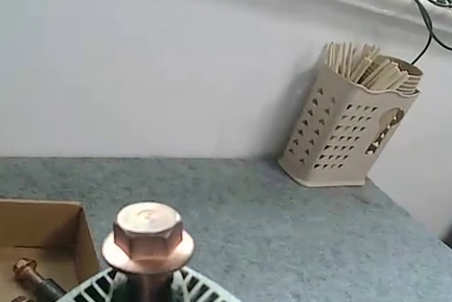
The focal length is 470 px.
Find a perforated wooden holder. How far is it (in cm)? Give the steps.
Pixel: (347, 122)
Opposite edges: (321, 185), (365, 89)
Size in the image = √((365 - 321)² + (185 - 89)²) = 106 px
Real size ≈ 15.0 cm
Depth = focal length · real size / size in the image = 470 · 15.0 / 106 = 66.5 cm
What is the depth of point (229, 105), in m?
0.62
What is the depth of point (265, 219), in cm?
57.7
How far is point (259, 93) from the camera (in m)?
0.63
